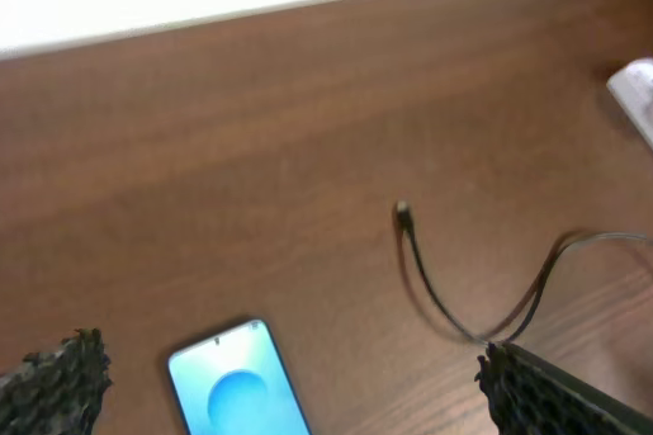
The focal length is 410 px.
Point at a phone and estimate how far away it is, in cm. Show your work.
Pixel: (239, 401)
Endpoints: (185, 420), (287, 379)
Size in the image = √((287 - 185)² + (420 - 379)²) = 110 px
Real size ≈ 7.3 cm
Distance from the camera = focal length · real size / size in the image = 410 · 7.3 / 110 = 27.2 cm
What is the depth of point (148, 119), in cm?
35.1
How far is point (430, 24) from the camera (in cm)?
47.0
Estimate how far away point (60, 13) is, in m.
0.330
